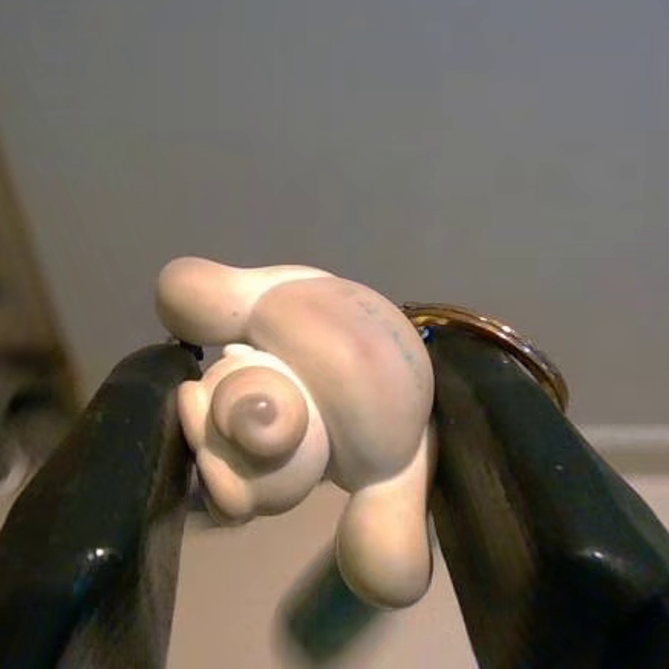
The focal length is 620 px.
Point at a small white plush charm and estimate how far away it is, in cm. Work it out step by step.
Position in the image: (317, 392)
Opposite edges: (186, 432), (432, 432)
Size in the image = 432 - 186 = 246 px
Physical size ≈ 3.3 cm
Depth = focal length × physical size / size in the image = 620 × 3.3 / 246 = 8.3 cm
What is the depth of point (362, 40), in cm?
49.0
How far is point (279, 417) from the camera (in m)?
0.075
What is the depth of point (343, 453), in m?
0.079
